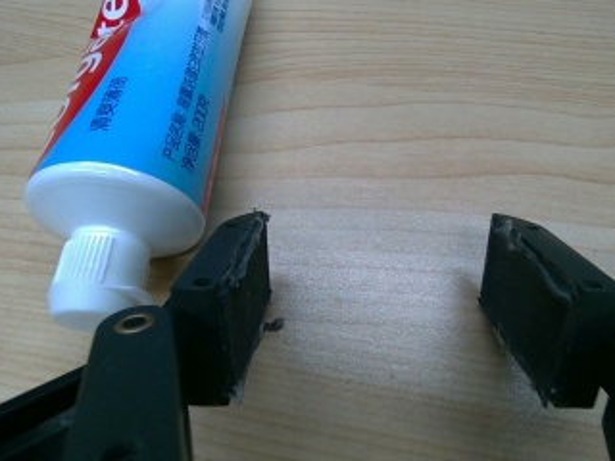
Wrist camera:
**Question:** I want to know how far pixel (81, 129) is from the camera. I need it in inches. Number only.
**Answer:** 3.6

**Question:** Along the viewing direction, how far away is pixel (172, 402)? I need it in inches. Number only.
**Answer:** 2.0

**Question:** How far away from the viewer does the tube at (143, 123) sit? I need it in inches. Number only.
**Answer:** 3.7

**Question:** depth of pixel (500, 196)
I need it in inches. Number only.
**Answer:** 4.7

**Question:** how far away is pixel (141, 219) from the camera in this shot
I need it in inches. Number only.
**Answer:** 3.6

**Question:** Does pixel (393, 267) lie beyond 6in of the camera? True or false?
**Answer:** False.

